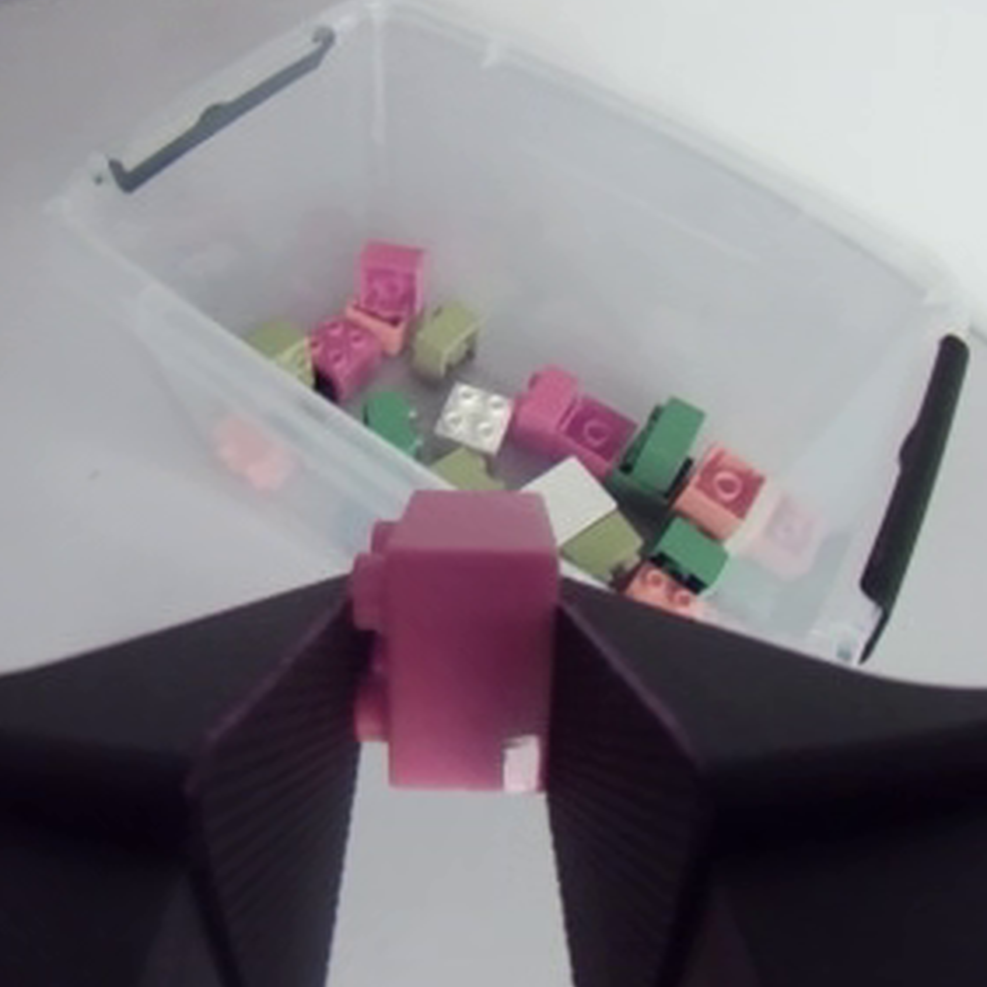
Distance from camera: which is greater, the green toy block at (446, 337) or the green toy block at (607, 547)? the green toy block at (446, 337)
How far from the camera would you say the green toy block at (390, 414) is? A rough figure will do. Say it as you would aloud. fourteen inches
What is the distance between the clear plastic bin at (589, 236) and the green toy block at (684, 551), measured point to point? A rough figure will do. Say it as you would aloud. six inches
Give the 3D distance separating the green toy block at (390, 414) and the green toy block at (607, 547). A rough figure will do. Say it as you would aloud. five inches
